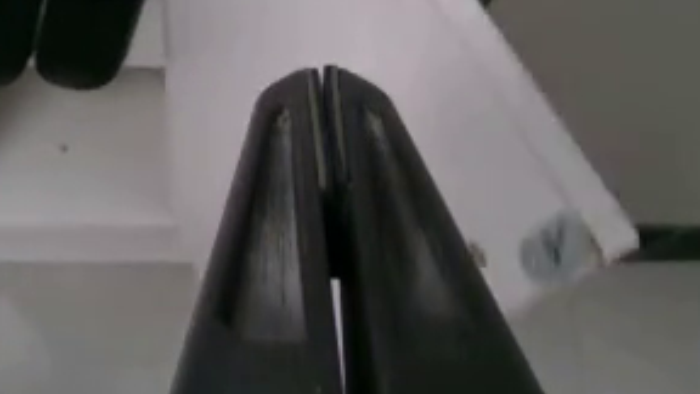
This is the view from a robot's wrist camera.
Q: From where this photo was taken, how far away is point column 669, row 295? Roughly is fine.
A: 1.17 m
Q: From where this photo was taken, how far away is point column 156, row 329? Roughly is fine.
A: 1.04 m
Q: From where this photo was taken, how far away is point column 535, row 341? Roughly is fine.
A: 1.11 m
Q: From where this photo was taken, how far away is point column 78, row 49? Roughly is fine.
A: 0.68 m
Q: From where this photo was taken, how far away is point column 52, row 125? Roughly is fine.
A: 0.90 m
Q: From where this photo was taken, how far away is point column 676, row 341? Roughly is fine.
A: 1.15 m
